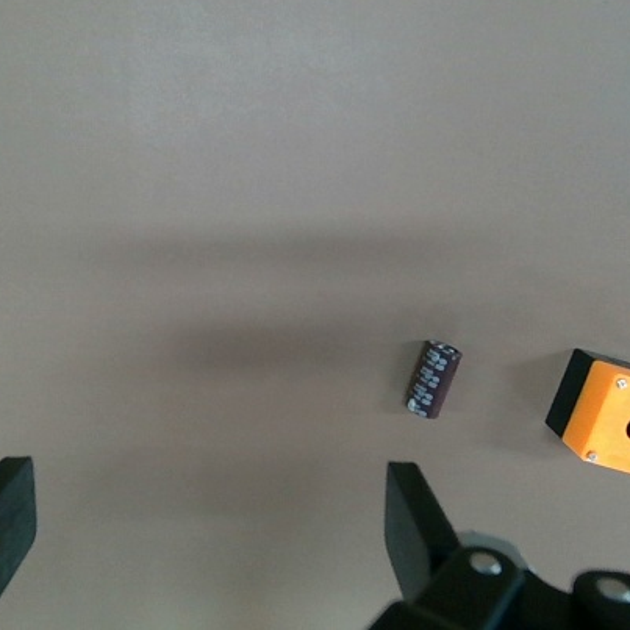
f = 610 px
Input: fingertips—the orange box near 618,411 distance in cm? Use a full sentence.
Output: Measured at the fingertips, my distance to the orange box near 618,411 is 43.5 centimetres.
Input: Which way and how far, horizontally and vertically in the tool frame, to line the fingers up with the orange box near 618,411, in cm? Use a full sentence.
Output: It's 30.1 centimetres right and 9.8 centimetres down in the gripper's frame.
